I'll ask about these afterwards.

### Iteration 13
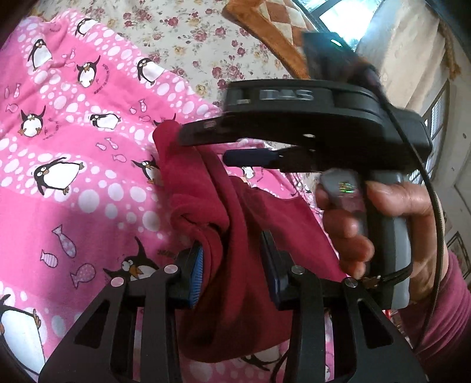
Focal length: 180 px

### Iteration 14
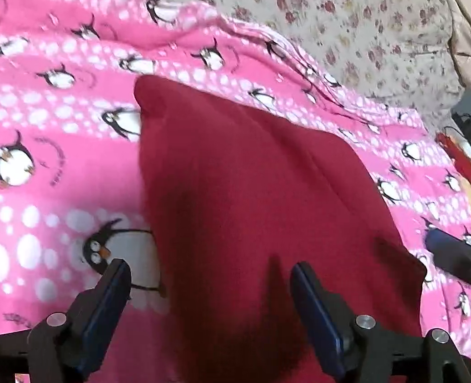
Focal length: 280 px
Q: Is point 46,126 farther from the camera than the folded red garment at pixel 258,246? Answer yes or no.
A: yes
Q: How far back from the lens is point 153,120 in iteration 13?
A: approximately 27 centimeters
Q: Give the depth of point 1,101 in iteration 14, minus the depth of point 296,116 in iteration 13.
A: 11 centimeters
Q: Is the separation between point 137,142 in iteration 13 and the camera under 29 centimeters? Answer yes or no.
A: yes
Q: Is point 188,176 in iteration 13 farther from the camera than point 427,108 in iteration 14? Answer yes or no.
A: no
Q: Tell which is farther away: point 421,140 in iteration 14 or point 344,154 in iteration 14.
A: point 421,140 in iteration 14
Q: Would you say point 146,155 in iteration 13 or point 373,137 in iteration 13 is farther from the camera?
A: point 146,155 in iteration 13
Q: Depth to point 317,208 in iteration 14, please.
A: approximately 17 centimeters
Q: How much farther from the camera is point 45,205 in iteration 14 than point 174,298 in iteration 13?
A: 9 centimeters
